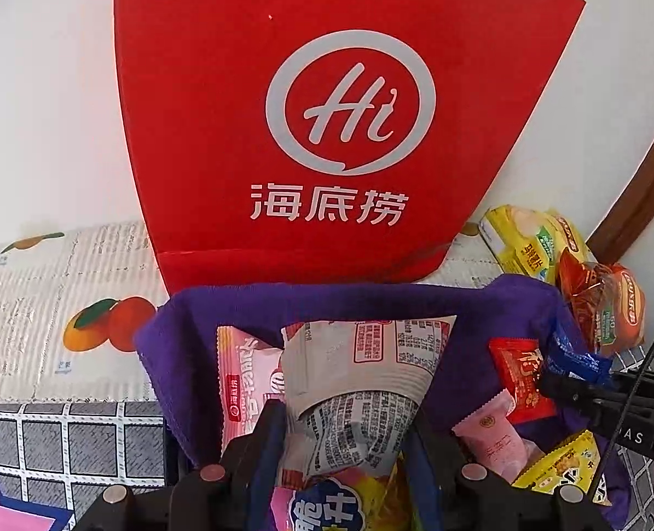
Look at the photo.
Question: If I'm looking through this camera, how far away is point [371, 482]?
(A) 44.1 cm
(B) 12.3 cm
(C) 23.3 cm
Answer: B

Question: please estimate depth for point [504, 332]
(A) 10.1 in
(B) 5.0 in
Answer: A

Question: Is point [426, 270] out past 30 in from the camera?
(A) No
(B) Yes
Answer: A

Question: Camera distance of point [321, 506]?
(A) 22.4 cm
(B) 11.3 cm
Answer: B

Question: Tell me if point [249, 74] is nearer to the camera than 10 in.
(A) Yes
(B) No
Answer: A

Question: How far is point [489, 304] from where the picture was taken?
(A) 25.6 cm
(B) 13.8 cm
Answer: A

